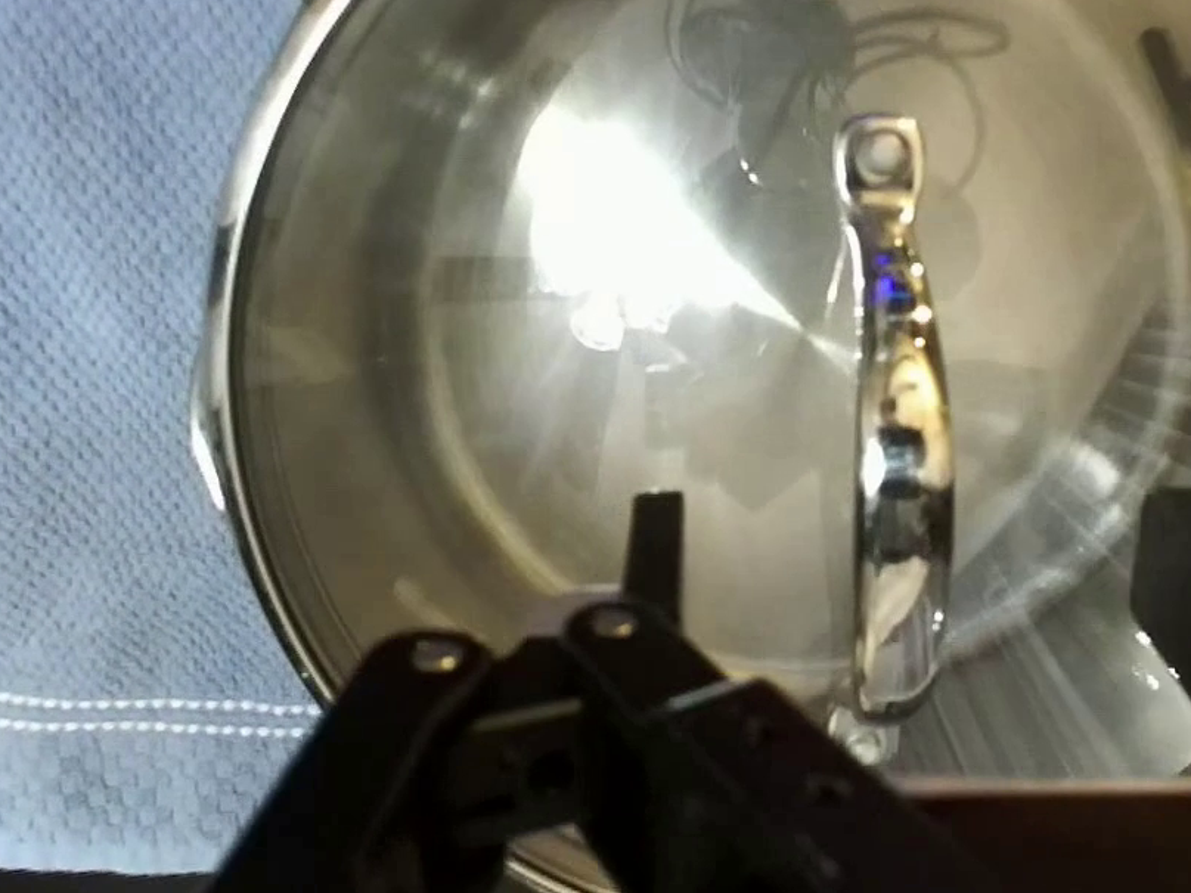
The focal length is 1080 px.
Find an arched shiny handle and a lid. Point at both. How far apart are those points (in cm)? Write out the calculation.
Arched shiny handle: pixel (902, 427), depth ≈ 16.0 cm
Lid: pixel (542, 264), depth ≈ 31.5 cm
Gap across the image ≈ 9.4 cm
Depth gap = 31.5 - 16.0 = 15.5 cm
Total distance = √(gap across the image² + depth gap²) = √(9.4² + 15.5²) = 18.1 cm
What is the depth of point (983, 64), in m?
0.296
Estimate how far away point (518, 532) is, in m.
0.334
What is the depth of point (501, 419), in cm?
32.7
